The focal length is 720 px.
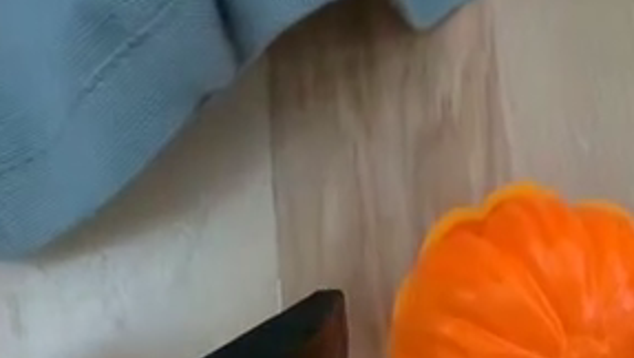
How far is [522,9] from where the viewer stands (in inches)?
5.65

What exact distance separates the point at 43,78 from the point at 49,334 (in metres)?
0.048

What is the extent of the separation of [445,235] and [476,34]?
4.8cm

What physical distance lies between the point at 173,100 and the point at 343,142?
40mm

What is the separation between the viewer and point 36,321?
5.35 inches

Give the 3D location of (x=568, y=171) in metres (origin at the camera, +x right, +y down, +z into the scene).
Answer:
(0.050, -0.002, 0.138)

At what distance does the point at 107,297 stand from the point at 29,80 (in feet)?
0.137

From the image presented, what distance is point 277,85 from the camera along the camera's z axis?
14.2 cm

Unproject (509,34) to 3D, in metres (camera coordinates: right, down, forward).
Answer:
(0.039, -0.030, 0.143)

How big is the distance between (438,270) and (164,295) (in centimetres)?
5.3

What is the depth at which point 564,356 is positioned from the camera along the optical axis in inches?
3.89

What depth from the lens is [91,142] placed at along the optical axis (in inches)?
4.51

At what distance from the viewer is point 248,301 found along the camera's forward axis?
0.135 metres

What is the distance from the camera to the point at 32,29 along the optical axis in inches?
4.30

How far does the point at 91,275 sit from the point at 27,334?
14 mm

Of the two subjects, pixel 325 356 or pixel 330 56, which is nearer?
pixel 325 356

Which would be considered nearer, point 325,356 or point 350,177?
point 325,356

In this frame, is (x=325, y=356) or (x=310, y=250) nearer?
(x=325, y=356)

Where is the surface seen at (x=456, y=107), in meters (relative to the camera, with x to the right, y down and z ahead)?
(0.028, -0.014, 0.140)

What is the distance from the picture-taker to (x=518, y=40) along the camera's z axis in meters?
0.143

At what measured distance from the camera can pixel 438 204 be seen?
137mm
